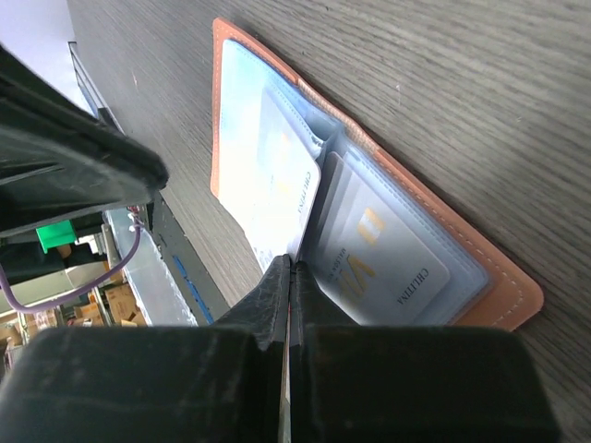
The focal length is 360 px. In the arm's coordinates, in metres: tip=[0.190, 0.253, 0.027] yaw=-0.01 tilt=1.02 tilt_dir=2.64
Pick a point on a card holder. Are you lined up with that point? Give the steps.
Card holder: at (512, 297)
Where the gripper would land, going straight down: (317, 254)
Error right in the image ~ 0.077 m
Error up in the image ~ 0.028 m (measured in the arm's xy plane; from this camera angle, the point appears below the landing spot)
Image right, in the arm's axes = (cos(yaw), sin(yaw)) = (cos(-0.01), sin(-0.01)) = (1.000, -0.010)
Image up, in the arm's axes = (-sin(yaw), cos(yaw)) = (0.010, 1.000)
Move = error right * image right + error up * image up = 0.077 * (1.000, -0.010) + 0.028 * (0.010, 1.000) = (0.077, 0.027) m
Goal = tip + move = (0.190, 0.253) + (0.077, 0.027) = (0.267, 0.280) m
Length of the move = sqrt(0.077**2 + 0.027**2) = 0.082 m
Lined up (within 0.02 m)? 0.082 >= 0.02, so no
